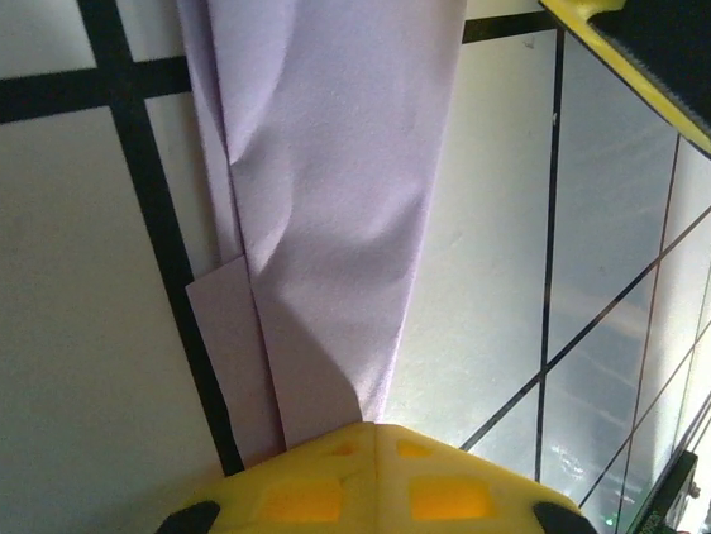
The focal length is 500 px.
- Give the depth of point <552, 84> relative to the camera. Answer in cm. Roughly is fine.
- 12 cm
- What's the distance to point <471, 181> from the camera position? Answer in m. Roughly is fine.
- 0.10 m
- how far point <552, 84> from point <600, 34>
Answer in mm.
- 59 mm
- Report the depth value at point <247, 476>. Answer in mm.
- 72 mm
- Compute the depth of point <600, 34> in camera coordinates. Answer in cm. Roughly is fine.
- 6 cm
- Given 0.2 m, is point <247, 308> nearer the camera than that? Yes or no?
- yes
